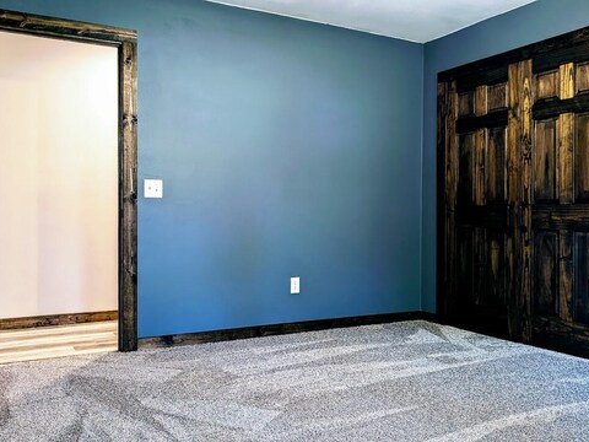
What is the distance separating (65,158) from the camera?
4534mm

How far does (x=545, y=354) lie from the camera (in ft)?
11.3

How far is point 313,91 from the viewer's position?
4084 mm

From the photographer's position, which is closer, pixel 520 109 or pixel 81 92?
pixel 520 109

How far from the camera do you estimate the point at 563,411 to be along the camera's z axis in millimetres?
2415

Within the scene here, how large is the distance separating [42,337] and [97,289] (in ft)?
2.39

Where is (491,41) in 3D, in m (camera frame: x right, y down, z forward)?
(1.38, -1.26, 3.94)

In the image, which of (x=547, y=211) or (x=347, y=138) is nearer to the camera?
(x=547, y=211)

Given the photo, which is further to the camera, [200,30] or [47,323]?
[47,323]

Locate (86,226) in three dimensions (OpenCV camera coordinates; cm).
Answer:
(-168, 4, 464)

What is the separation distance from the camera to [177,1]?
143 inches

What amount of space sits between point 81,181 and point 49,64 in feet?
3.01

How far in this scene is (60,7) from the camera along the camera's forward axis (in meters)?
3.33

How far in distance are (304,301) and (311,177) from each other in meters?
0.89

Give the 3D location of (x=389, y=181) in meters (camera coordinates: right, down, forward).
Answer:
(0.74, -0.31, 4.40)

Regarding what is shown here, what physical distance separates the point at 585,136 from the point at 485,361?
1456mm

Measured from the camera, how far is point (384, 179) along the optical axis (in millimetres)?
4380

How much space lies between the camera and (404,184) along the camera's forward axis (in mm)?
4461

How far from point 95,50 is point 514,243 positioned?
3473 mm

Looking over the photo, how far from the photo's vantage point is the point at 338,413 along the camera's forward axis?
2423 mm

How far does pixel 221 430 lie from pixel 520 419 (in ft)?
4.04
